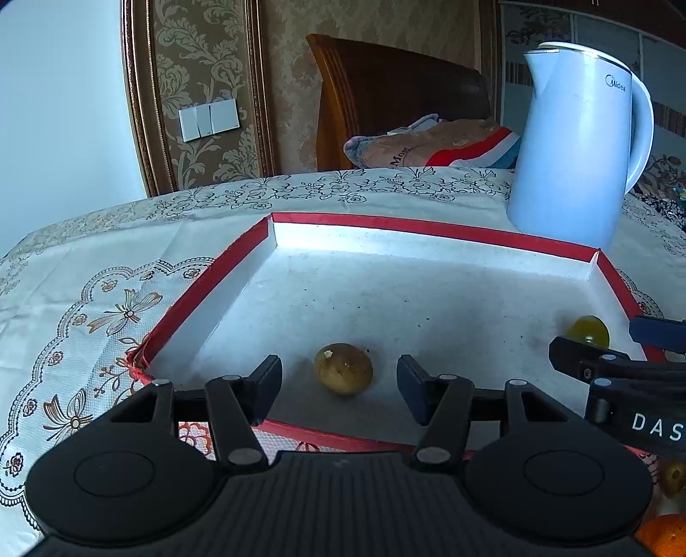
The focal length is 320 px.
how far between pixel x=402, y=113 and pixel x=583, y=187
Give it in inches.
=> 46.2
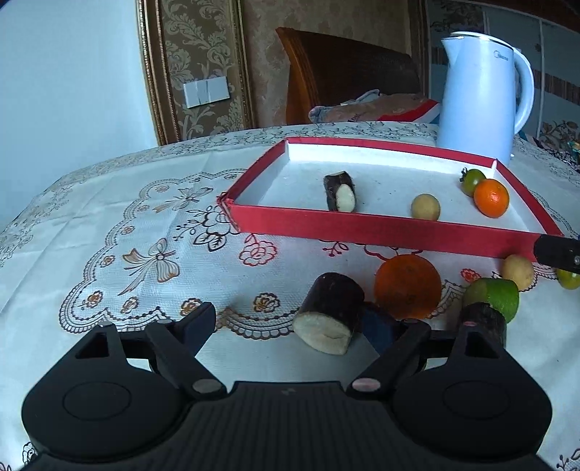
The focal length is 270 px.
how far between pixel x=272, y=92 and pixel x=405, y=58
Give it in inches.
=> 66.3
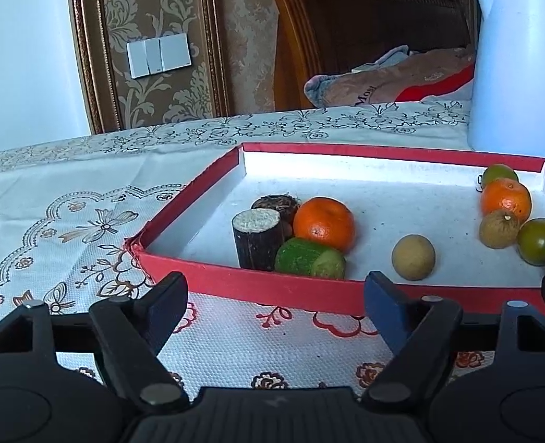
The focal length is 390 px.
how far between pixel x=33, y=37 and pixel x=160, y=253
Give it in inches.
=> 29.7
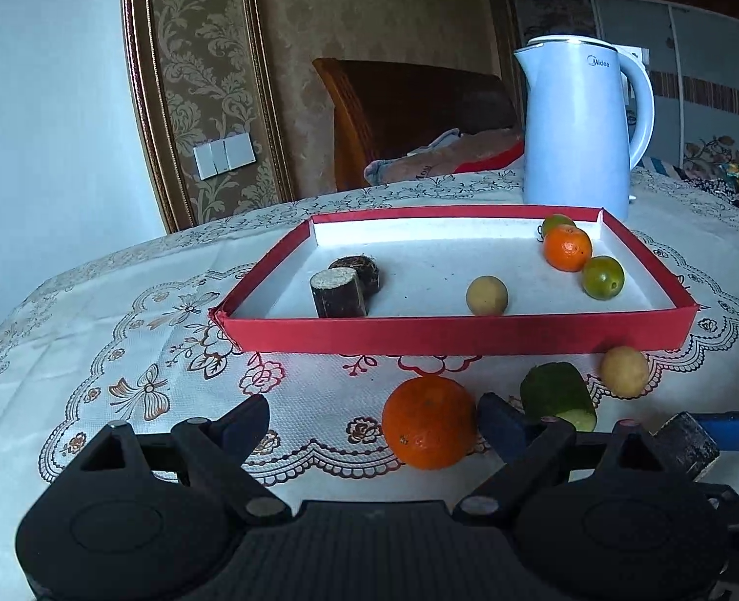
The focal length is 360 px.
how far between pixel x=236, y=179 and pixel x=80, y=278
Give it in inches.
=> 21.0
